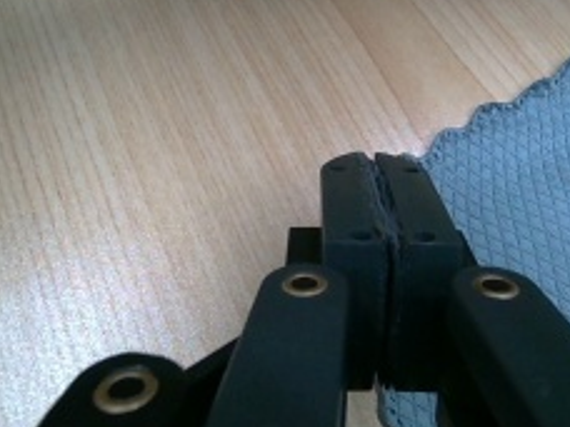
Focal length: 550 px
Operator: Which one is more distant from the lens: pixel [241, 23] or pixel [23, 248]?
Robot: pixel [241, 23]
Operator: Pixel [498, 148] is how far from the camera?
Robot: 12.2 cm
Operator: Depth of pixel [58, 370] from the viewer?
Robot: 10.2 cm
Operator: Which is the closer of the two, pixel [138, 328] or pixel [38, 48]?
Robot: pixel [138, 328]
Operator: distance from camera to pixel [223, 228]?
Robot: 11.4 cm
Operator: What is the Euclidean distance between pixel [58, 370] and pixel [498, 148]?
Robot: 10.2 cm
